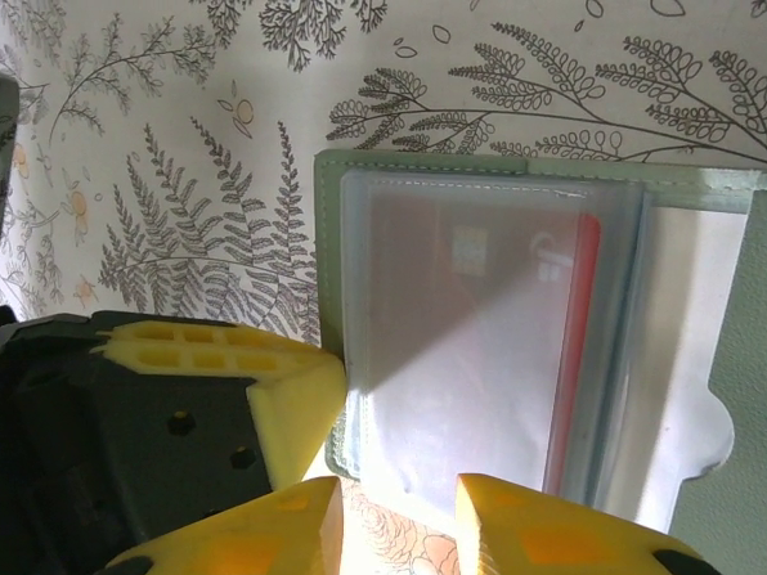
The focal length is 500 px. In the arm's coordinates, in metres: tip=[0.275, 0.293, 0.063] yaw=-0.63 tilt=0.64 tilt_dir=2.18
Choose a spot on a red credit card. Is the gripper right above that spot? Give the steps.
Red credit card: pixel (581, 335)
Where the gripper would land: (484, 424)
Gap right in the image ≈ 0.021 m
Gap up in the image ≈ 0.025 m
Image right, in the arm's axes = (cos(yaw), sin(yaw)) = (cos(-0.63), sin(-0.63)) = (0.808, -0.589)
Image up, in the arm's axes = (-sin(yaw), cos(yaw)) = (0.589, 0.808)
Move = gap right × image right + gap up × image up = 0.021 × (0.808, -0.589) + 0.025 × (0.589, 0.808) = (0.032, 0.008) m
Target = tip + move = (0.275, 0.293) + (0.032, 0.008) = (0.307, 0.301) m
Length of the move = √(0.032² + 0.008²) = 0.033 m
Lined up (within 0.02 m)? 0.033 ≥ 0.02, so no
